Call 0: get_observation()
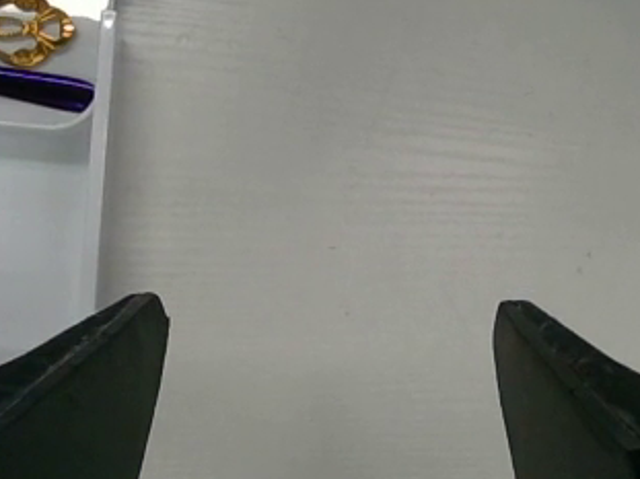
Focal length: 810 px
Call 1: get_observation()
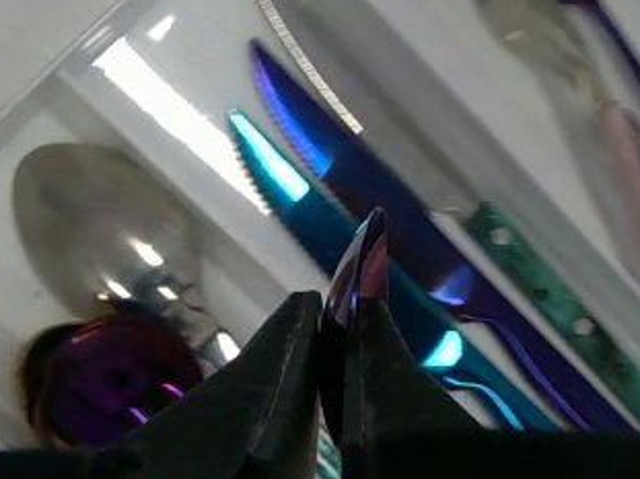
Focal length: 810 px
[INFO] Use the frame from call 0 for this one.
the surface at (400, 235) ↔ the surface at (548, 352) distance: 19.9 cm
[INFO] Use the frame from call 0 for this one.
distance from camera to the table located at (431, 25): 30.8 cm
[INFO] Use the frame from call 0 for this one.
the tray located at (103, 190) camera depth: 28.7 cm
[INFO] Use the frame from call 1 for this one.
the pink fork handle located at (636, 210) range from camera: 28.2 cm
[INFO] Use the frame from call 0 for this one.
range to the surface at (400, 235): 31.1 cm
